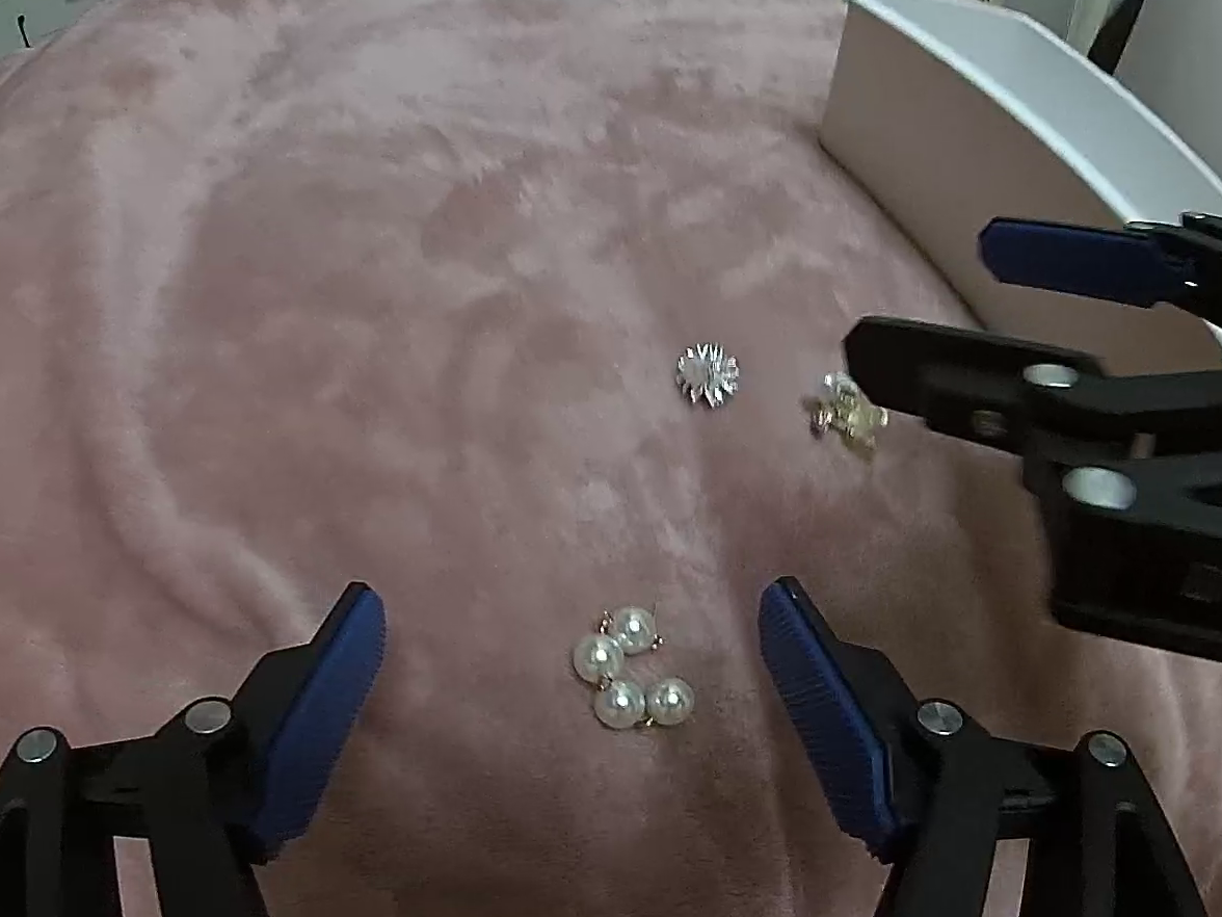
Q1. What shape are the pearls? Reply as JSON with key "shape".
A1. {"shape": "round"}

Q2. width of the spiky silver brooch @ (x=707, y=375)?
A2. 0.021 meters

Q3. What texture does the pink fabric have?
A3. soft and plush

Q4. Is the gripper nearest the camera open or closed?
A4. open

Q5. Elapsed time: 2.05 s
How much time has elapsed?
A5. 2.05 s

